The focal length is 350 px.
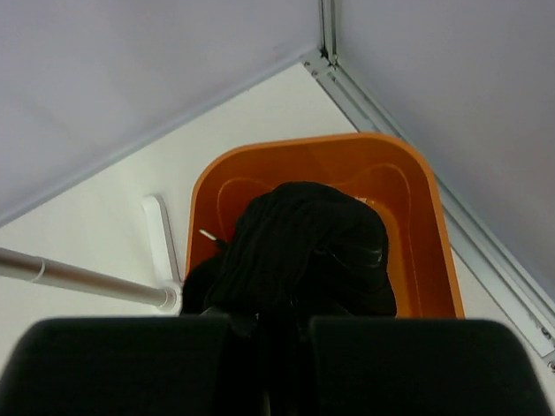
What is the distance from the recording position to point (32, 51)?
18.39 inches

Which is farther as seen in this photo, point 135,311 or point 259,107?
point 259,107

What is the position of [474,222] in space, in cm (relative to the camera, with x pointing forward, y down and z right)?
(51.5, 2.1, 29.7)

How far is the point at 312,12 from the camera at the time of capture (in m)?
0.63

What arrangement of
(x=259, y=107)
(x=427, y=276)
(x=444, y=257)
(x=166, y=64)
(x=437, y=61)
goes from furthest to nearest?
1. (x=259, y=107)
2. (x=166, y=64)
3. (x=437, y=61)
4. (x=427, y=276)
5. (x=444, y=257)

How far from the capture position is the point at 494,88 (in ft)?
1.26

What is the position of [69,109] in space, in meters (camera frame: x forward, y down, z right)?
(0.557, -0.159, -0.335)

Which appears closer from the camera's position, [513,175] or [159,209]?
[513,175]

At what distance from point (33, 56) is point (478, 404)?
0.61 meters

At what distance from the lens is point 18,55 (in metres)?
0.46

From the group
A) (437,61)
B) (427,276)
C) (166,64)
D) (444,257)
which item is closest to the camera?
(444,257)

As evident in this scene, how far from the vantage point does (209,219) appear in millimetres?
439

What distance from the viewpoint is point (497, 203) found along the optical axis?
0.47 meters

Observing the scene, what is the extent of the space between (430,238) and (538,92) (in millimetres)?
176

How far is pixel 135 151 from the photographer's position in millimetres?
666

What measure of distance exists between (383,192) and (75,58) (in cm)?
48.0

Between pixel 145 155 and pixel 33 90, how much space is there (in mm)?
198

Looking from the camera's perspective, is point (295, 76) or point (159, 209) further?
point (295, 76)

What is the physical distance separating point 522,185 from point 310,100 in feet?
1.21

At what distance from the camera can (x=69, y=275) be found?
1.092 ft

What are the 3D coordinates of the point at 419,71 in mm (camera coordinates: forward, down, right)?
(494, -196, 204)

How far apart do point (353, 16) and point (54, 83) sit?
1.582ft

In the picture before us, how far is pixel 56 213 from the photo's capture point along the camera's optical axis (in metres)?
0.64
